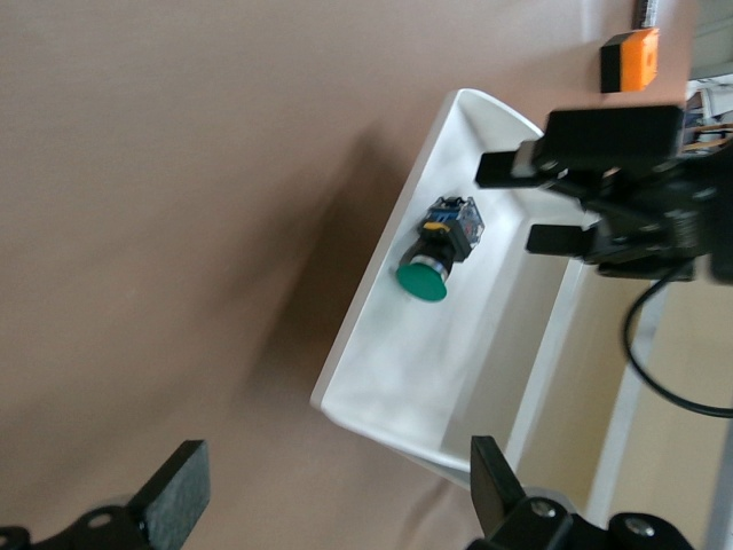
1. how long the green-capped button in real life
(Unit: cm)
3.9 cm.
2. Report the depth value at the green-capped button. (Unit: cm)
31.3 cm.
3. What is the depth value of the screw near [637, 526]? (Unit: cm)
9.4 cm.
